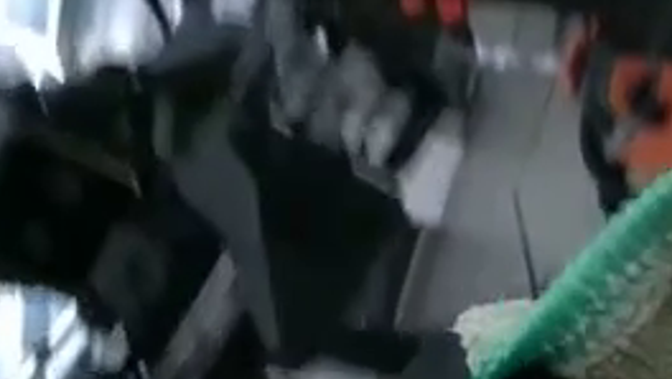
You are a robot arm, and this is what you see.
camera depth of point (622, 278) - 9 cm
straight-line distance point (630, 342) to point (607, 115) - 230 cm
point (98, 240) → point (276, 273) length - 9 cm
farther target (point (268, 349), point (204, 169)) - Point (204, 169)
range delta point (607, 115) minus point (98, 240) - 200 cm
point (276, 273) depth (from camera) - 19 cm
